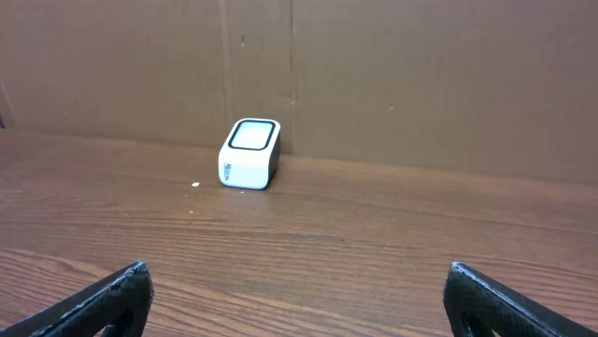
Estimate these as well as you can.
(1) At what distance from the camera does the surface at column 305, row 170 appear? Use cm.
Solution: 58.8cm
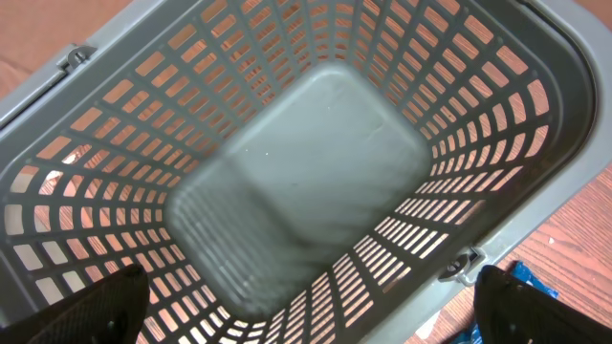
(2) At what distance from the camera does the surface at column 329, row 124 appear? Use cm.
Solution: 45.2cm
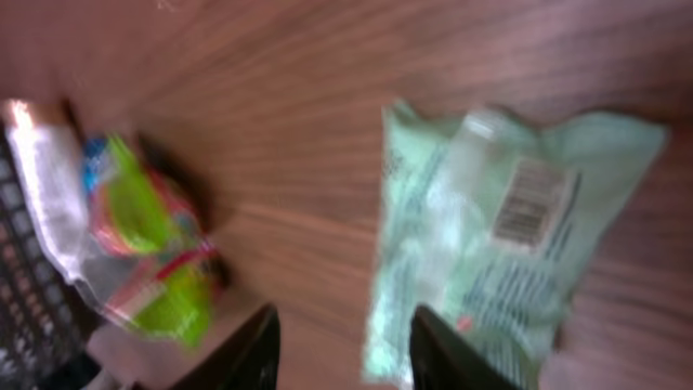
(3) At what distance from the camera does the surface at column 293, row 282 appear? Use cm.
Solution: 23.0cm
